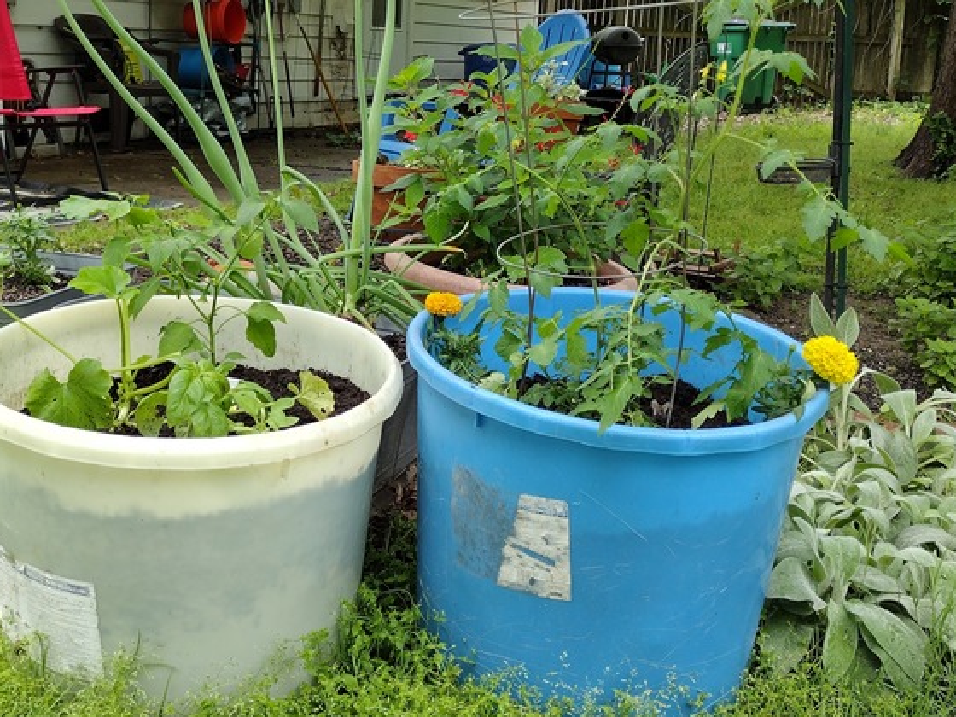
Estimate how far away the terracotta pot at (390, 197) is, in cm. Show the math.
Opposite edges: (391, 163), (391, 233)
Actual size ≈ 20.3 cm
Size in pixels = 233 - 163 = 70 px
Focal length ≈ 1000 px
Distance from the camera = focal length · actual size / size in pixels = 1000 · 20.3 / 70 = 290.0 cm
